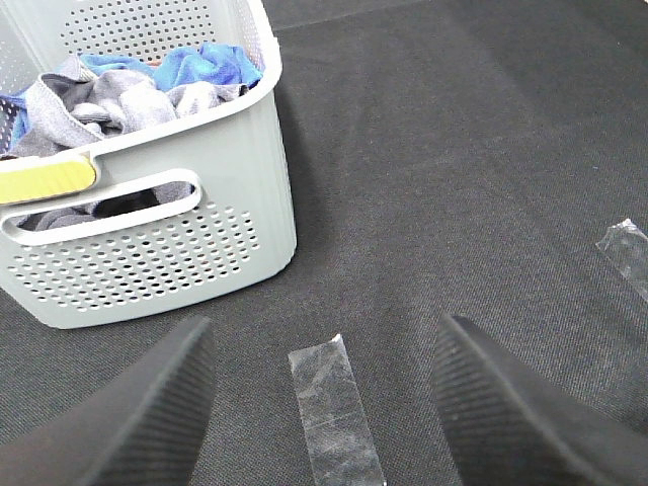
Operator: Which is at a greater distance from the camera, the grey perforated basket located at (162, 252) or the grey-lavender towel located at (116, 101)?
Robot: The grey-lavender towel.
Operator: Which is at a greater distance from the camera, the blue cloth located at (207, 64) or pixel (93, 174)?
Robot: The blue cloth located at (207, 64).
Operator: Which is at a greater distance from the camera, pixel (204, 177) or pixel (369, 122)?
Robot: Pixel (369, 122).
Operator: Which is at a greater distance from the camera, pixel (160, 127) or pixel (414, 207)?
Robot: Pixel (414, 207).
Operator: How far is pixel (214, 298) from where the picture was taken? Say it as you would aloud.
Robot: Four hundred twenty-eight millimetres.
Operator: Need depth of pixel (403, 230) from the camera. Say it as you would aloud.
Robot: Four hundred fifty-seven millimetres.
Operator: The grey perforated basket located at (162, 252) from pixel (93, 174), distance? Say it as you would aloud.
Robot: Ninety-three millimetres.
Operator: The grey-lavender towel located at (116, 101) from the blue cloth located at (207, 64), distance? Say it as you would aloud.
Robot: One hundred five millimetres.
